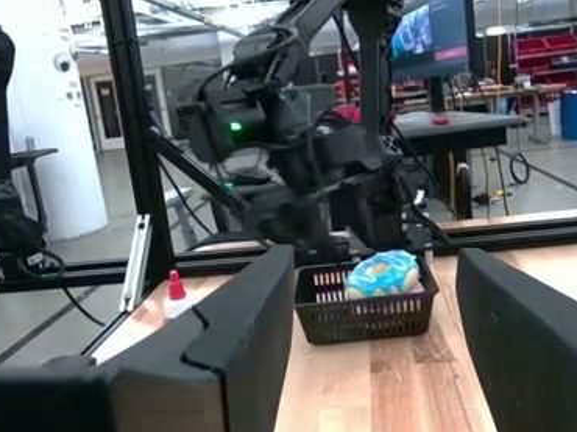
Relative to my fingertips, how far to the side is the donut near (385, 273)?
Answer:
5.0 cm right
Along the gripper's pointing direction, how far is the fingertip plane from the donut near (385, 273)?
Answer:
38.0 cm
